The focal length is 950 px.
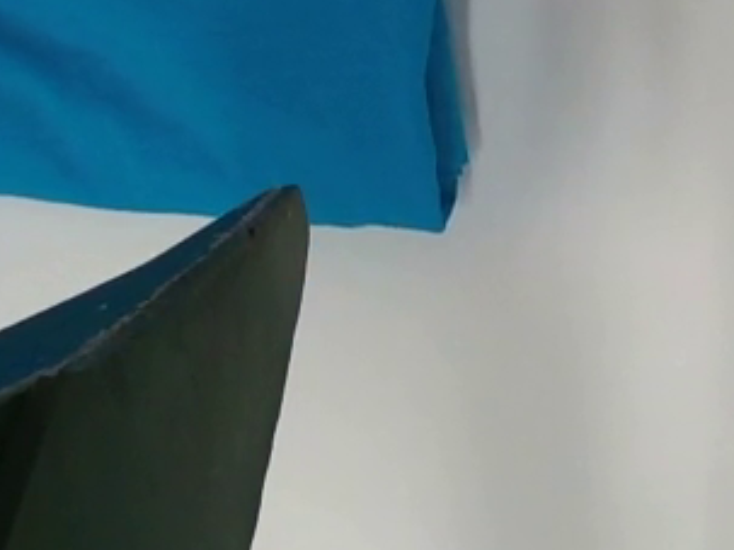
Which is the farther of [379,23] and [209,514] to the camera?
[379,23]

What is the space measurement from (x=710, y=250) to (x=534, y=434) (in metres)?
0.091

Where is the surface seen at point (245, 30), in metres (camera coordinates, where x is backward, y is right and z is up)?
(-0.320, -0.041, 0.083)

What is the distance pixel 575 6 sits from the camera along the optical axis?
0.999 feet

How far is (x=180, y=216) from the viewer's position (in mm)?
356

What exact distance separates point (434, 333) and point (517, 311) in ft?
0.101

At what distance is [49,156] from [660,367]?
0.738ft

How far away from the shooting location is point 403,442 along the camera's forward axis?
1.165 feet

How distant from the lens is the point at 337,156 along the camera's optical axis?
324mm

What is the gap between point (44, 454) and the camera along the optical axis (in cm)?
8.2

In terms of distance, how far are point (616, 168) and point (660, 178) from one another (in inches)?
0.60

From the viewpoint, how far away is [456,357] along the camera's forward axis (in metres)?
0.342

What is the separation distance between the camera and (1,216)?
375mm

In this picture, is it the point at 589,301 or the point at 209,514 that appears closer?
the point at 209,514

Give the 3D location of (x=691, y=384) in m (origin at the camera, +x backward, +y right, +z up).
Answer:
(-0.323, 0.111, -0.038)

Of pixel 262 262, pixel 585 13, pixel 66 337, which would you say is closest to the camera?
pixel 66 337

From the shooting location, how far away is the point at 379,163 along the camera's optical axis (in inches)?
12.64

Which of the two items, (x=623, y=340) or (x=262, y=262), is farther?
(x=623, y=340)

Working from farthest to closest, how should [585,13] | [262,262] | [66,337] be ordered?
1. [585,13]
2. [262,262]
3. [66,337]

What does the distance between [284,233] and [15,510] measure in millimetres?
68

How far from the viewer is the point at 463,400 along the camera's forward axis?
1.133ft

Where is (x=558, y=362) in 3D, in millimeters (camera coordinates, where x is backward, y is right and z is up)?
(-333, 66, -30)

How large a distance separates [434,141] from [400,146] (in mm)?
12
